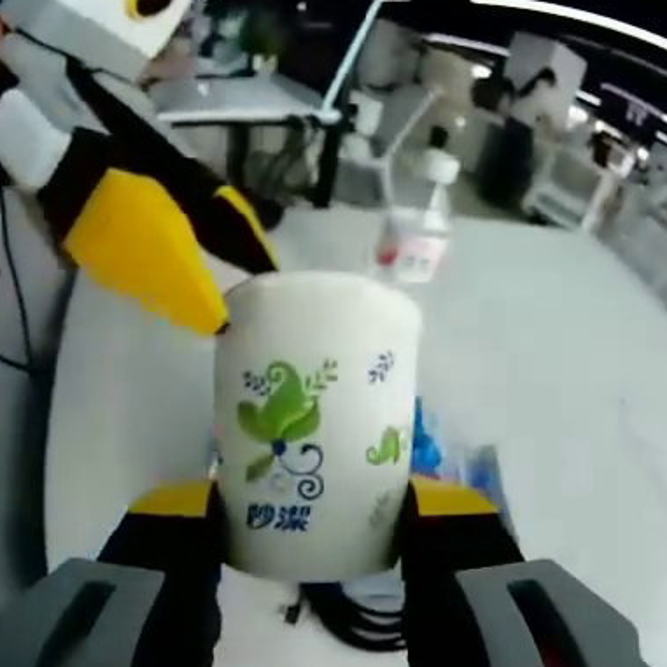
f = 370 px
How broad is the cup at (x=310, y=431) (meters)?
Best guess: 0.055 meters.
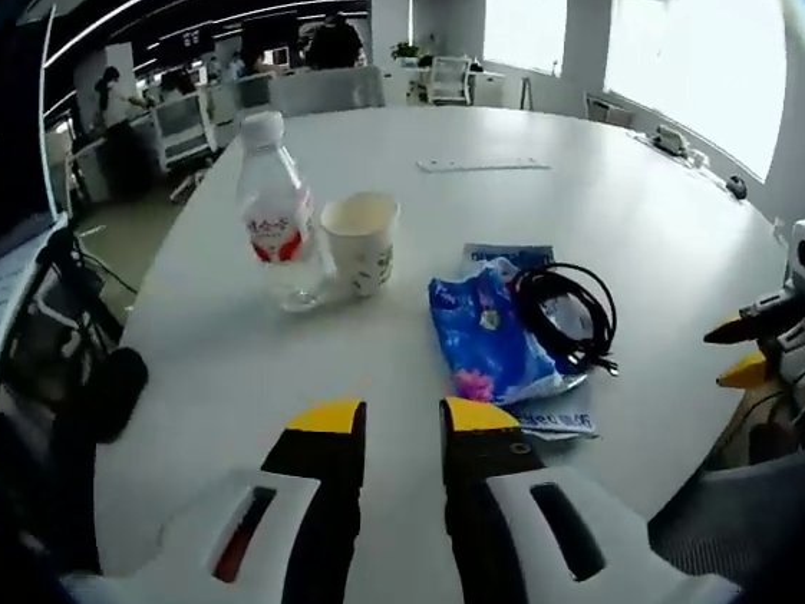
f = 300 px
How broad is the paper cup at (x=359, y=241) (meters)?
Best guess: 0.053 meters.
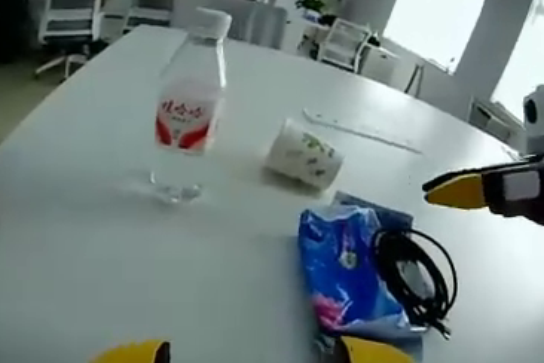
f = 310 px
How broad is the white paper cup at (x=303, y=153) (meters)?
Best guess: 0.056 meters.
